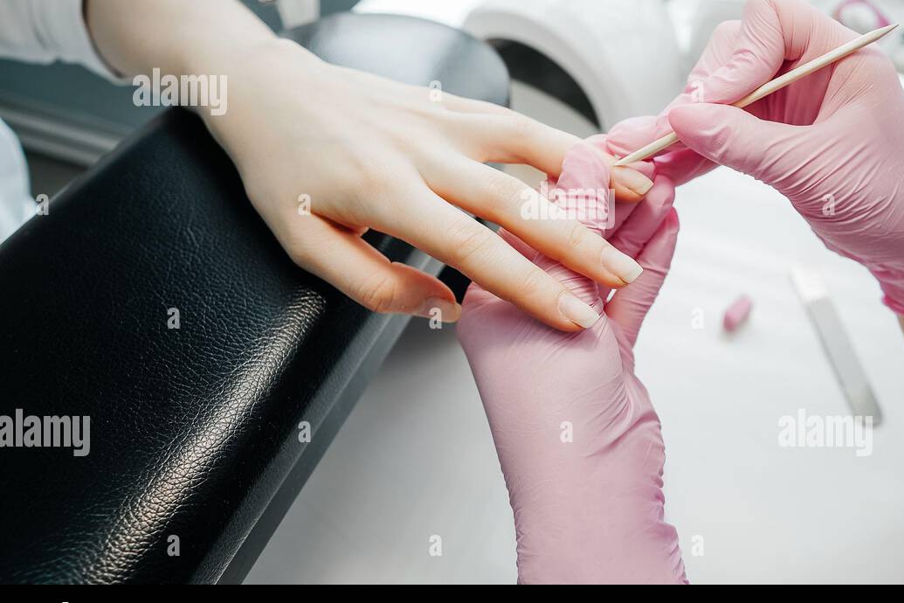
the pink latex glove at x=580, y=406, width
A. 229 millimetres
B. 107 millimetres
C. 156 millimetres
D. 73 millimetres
D

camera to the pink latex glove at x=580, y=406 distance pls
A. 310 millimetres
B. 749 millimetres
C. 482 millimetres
C

